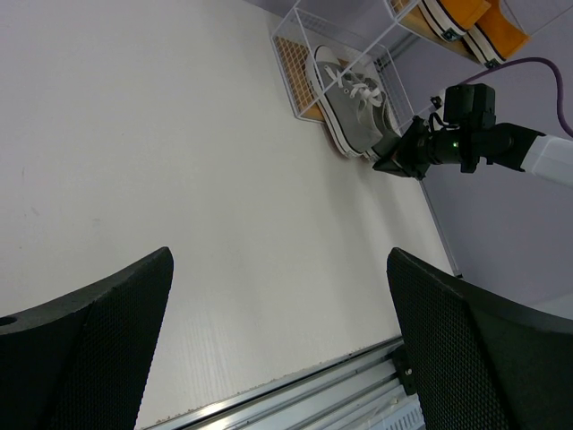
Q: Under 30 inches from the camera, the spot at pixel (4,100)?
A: yes
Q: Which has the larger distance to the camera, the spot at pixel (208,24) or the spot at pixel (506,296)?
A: the spot at pixel (506,296)
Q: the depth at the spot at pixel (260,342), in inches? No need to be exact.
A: 17 inches
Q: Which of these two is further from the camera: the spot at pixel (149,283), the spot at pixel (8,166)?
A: the spot at pixel (8,166)
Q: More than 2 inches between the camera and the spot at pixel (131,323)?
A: yes
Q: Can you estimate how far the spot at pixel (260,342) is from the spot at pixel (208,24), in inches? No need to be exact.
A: 21 inches
